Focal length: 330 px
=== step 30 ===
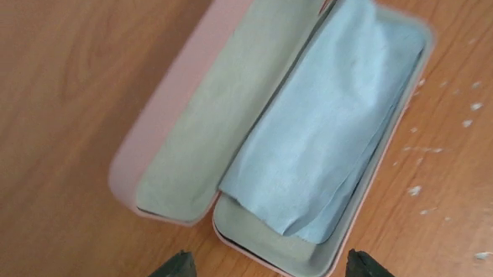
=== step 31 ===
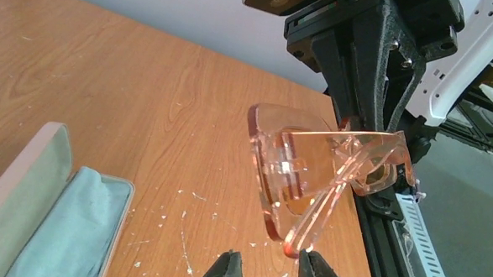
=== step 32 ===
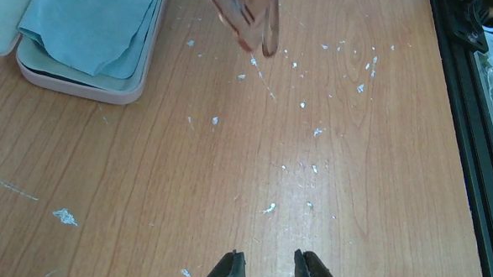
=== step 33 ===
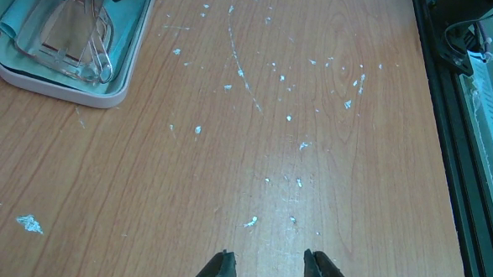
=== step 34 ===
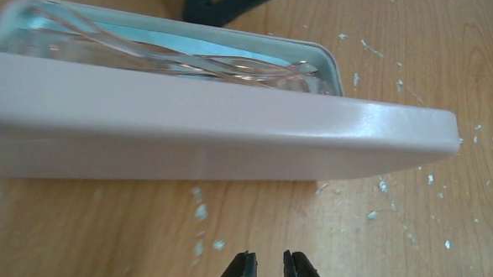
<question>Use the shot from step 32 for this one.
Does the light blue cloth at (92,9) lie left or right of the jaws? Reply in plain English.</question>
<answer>Left, as far as I can tell.</answer>
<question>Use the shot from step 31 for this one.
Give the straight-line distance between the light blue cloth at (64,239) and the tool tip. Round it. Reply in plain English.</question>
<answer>Roughly 11 inches.</answer>
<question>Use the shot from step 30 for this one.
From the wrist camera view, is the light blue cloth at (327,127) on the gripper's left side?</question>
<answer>No.</answer>
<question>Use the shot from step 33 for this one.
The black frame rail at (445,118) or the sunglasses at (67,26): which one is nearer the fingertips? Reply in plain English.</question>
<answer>The sunglasses is nearer.</answer>
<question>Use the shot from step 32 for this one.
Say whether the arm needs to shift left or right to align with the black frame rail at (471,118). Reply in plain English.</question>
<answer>For the black frame rail at (471,118), it's right.</answer>
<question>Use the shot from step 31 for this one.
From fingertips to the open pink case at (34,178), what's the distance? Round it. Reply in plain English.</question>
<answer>Close to 11 inches.</answer>
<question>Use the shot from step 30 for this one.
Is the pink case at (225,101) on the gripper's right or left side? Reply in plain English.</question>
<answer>Left, as far as I can tell.</answer>
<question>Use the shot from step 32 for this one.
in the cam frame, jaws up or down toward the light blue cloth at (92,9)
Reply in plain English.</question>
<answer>Head up to aim at the light blue cloth at (92,9).</answer>
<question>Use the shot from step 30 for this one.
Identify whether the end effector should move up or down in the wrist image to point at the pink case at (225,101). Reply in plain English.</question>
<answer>Move up in the image.</answer>
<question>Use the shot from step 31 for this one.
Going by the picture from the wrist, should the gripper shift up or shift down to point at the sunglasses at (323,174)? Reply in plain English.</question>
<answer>It's up.</answer>
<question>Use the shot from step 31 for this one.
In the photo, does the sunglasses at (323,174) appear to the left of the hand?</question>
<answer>No.</answer>
